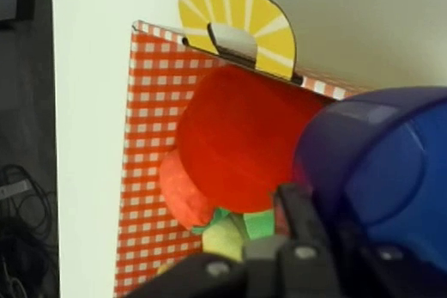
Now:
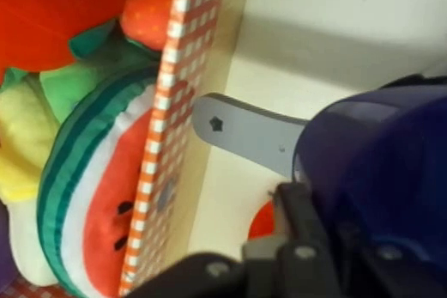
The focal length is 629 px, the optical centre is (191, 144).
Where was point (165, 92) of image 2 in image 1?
hidden
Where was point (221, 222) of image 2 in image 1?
out of view
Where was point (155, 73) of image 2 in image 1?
hidden
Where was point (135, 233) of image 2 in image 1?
out of view
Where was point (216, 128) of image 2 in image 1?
hidden
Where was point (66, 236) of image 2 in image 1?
out of view
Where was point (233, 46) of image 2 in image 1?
hidden
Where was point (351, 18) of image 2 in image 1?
out of view
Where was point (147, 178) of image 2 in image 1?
out of view
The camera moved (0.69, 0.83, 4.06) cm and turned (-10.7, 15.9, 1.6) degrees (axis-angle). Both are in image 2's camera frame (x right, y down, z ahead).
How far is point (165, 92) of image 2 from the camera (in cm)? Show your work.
Same point in image 1: hidden, so can't triangulate
Depth: about 26.0 cm
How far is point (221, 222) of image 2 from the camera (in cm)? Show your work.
Same point in image 1: out of view, so can't triangulate
Depth: about 39.6 cm
